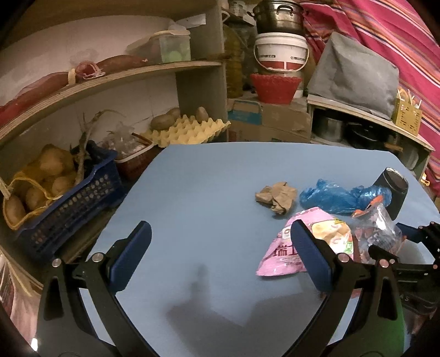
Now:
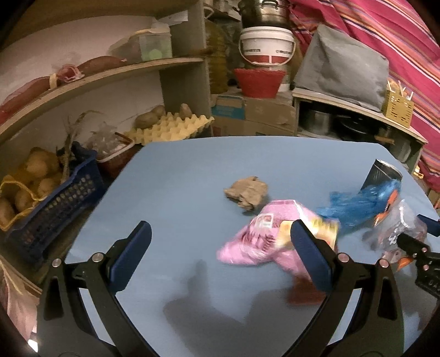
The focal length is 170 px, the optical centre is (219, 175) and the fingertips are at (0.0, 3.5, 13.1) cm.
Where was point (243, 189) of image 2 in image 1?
[277, 194]
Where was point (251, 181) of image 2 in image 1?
[283, 186]
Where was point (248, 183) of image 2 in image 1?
[281, 188]
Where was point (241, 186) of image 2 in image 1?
[276, 191]
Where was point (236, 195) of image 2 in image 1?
[268, 200]
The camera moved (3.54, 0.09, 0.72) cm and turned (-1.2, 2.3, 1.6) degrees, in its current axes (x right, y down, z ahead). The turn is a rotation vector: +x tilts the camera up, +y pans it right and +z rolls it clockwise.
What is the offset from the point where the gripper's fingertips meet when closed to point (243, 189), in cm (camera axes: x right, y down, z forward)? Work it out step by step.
Same point in image 1: (277, 194)
Lens distortion: too large to triangulate
Depth ≈ 20.0 cm
Right of the camera ≈ 2.8 cm
Down from the camera ≈ 1.8 cm
From the fingertips = (right, down, depth) - fingertips = (2.8, 1.8, 20.0) - (0.0, 3.5, 13.1) = (2.8, -1.7, 6.9) cm
If I closed now, would that point be between the fingertips? no
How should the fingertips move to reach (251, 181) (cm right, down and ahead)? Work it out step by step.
Same point in image 1: (283, 186)
Lens distortion: too large to triangulate
Depth ≈ 20.7 cm
Right of the camera = (x - centre x) × depth / focal length = (251 - 219) × 20.7 / 170 = 3.9 cm
Down from the camera = (y - centre y) × depth / focal length = (181 - 175) × 20.7 / 170 = 0.7 cm
From the fingertips = (right, down, depth) - fingertips = (3.9, 0.7, 20.7) - (0.0, 3.5, 13.1) = (3.9, -2.8, 7.6) cm
If I closed now, would that point be between the fingertips? no
